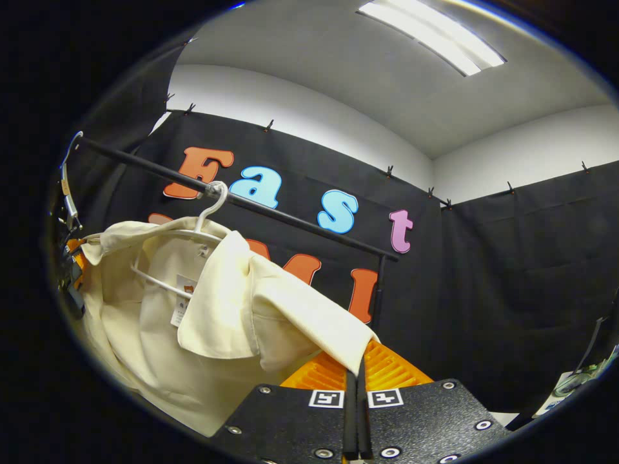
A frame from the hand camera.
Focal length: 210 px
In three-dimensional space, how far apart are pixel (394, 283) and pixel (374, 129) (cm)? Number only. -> 173.4
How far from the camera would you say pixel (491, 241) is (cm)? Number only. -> 92.9
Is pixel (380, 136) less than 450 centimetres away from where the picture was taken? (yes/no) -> yes
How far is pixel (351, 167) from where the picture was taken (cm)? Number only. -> 115.7
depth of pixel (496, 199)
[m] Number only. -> 0.967
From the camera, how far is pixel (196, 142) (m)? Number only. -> 0.886
